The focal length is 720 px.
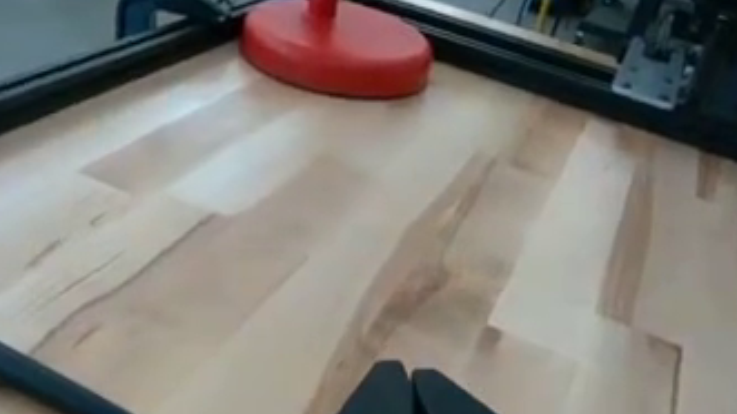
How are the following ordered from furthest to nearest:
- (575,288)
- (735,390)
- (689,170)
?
1. (689,170)
2. (575,288)
3. (735,390)

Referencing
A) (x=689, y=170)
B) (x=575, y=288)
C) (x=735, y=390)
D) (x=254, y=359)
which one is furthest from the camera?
(x=689, y=170)

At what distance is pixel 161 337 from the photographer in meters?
0.28

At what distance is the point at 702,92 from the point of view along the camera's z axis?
21.99 inches

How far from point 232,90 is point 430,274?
21.8 centimetres

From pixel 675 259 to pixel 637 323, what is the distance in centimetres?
8.1

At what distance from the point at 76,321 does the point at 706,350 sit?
0.936 feet

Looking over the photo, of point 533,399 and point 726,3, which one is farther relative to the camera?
point 726,3

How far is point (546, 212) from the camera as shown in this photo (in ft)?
1.41

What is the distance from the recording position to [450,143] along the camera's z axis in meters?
0.49

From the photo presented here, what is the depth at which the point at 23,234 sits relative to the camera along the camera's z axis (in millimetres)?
315

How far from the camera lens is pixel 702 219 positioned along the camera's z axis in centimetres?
46.6

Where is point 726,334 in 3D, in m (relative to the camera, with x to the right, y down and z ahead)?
(0.179, 0.064, 0.358)

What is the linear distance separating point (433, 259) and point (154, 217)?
0.14 meters

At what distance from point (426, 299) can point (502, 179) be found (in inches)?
5.84

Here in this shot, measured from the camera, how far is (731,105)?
1.821ft

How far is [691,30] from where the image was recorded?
22.30 inches

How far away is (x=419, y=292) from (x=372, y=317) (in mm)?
32

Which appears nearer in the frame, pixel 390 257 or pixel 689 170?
pixel 390 257

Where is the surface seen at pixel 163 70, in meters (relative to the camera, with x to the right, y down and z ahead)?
(-0.139, -0.092, 0.496)

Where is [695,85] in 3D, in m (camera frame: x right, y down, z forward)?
(0.250, -0.092, 0.565)

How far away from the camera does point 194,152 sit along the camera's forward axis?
0.41m

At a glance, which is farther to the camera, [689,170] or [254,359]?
[689,170]
